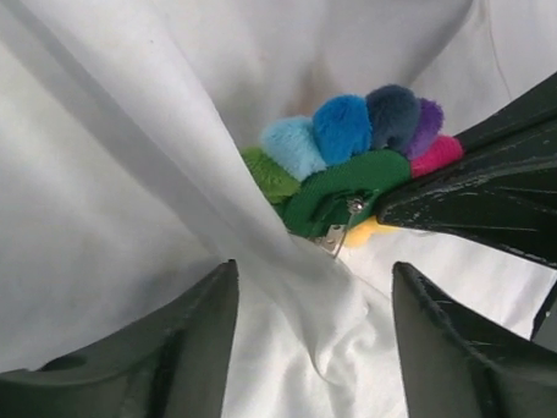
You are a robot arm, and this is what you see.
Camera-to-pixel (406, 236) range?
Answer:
0.20 m
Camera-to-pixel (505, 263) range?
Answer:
0.26 m
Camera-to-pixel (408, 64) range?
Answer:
0.19 m
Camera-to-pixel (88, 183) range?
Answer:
0.12 m
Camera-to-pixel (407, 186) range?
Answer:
0.15 m
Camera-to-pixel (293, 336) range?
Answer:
0.17 m
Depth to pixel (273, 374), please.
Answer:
0.17 m
